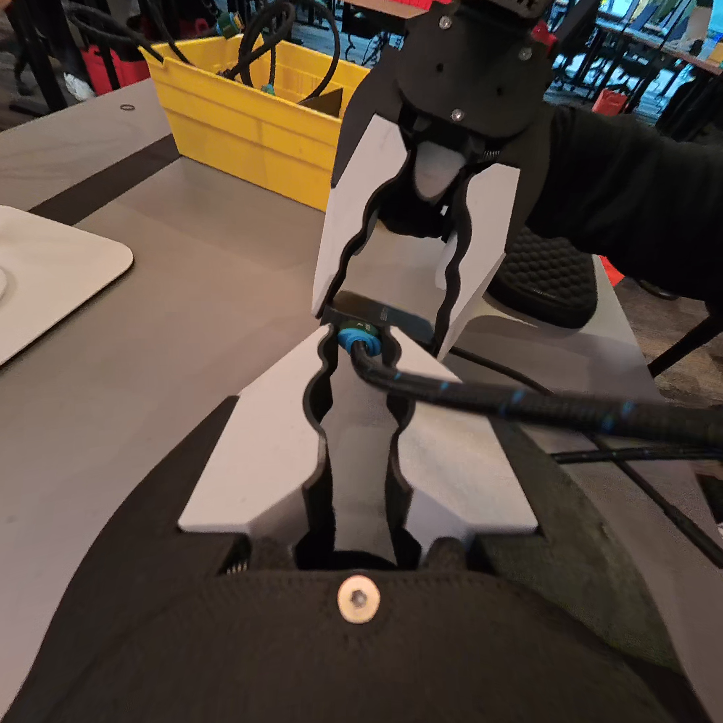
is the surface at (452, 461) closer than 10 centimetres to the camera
Yes
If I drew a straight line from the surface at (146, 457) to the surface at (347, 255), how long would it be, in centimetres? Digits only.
16.9
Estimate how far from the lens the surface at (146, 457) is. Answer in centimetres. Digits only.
20.4
